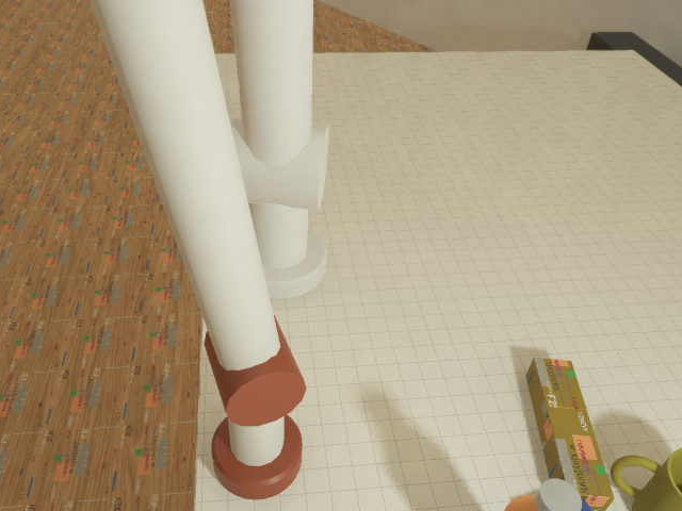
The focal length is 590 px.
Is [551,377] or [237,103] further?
[237,103]

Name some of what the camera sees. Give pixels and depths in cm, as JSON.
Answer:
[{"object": "box", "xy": [567, 431], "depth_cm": 66.1}]

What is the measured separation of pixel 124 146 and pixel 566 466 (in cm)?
235.1

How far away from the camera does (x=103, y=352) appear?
65.99 inches

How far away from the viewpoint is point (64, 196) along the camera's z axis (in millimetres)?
2228

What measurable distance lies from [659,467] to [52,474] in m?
1.33

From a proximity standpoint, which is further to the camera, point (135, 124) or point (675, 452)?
point (675, 452)

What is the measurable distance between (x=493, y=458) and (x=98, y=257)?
1.67 metres

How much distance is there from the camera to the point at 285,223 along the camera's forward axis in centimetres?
78.0

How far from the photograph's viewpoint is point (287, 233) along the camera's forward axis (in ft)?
2.60

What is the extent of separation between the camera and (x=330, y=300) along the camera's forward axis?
840mm

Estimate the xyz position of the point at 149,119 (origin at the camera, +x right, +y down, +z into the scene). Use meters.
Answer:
(-0.109, -0.077, 0.327)

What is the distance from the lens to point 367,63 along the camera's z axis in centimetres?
148.0

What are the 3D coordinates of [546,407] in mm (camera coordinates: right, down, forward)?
(234, 174, 685)

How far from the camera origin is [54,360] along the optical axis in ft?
5.39

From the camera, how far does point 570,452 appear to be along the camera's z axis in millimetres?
641

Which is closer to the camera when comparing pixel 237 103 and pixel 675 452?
pixel 675 452

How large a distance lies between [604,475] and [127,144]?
2.39m
